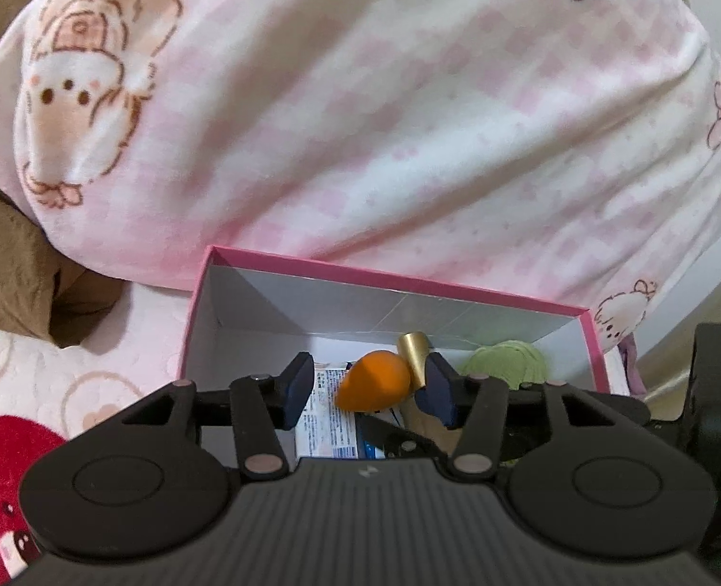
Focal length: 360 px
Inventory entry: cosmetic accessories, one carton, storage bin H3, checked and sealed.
Question: Quick one: depth of point (x=551, y=2)?
Answer: Somewhere near 12 centimetres.

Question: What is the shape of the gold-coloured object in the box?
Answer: Roughly cylindrical.

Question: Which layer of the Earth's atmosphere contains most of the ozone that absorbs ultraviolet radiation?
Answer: The stratosphere contains most of the ozone that absorbs ultraviolet radiation.

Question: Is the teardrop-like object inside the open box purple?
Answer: No, it is orange.

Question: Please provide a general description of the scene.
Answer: A black gripper is positioned over an open box with a pink rim and a pale interior, which holds several small items. Behind the box is a soft pink and white fabric printed with cartoon animals. Part of a red plush item is visible at the lower left.

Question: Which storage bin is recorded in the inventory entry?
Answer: Bin H3.

